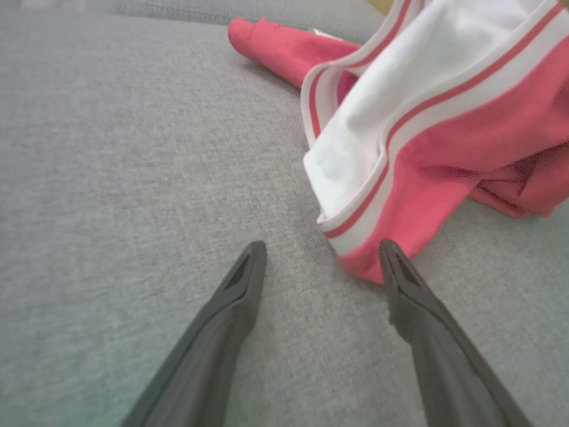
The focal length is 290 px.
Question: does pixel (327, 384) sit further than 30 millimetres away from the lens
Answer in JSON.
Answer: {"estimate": true}

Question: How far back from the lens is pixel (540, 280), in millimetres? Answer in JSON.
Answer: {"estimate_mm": 140}

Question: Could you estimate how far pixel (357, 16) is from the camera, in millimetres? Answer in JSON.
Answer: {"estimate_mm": 544}

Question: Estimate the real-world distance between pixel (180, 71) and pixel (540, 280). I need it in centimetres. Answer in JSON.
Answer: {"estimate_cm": 23}

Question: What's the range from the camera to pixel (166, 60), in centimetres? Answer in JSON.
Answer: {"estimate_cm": 18}

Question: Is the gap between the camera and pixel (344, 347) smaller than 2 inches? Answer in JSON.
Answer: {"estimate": false}

